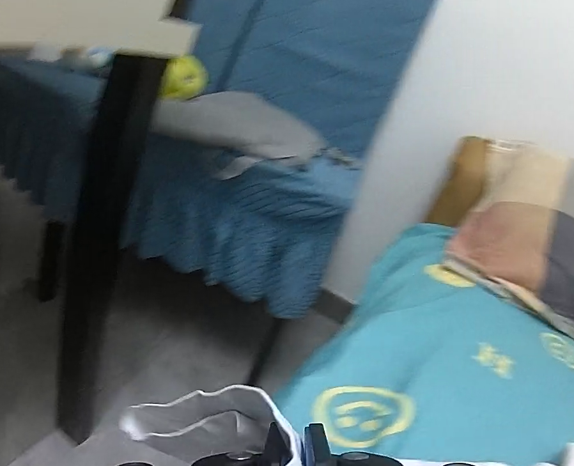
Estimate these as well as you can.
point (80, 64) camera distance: 866 mm
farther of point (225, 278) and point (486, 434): point (225, 278)
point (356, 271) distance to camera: 1181 mm
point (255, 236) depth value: 765 mm
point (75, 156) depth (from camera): 737 mm
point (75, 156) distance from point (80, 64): 263 mm
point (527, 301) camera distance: 649 mm
